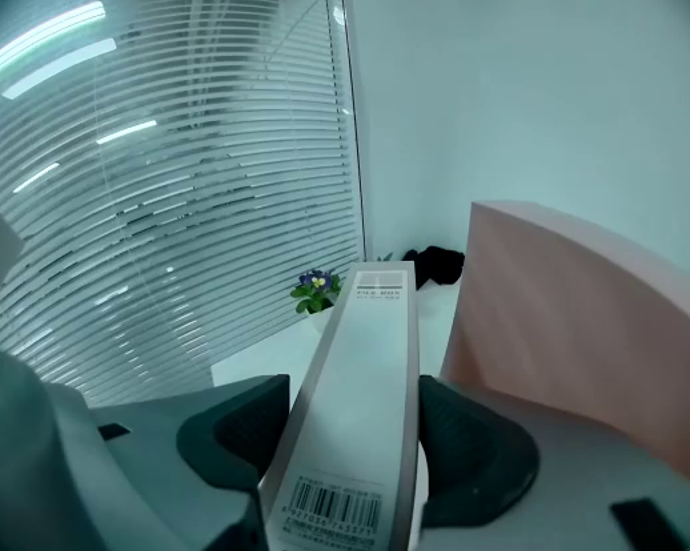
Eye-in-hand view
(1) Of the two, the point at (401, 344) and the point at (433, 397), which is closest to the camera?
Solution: the point at (433, 397)
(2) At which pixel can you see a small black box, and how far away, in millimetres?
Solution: not in this picture
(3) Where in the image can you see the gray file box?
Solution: (360, 415)
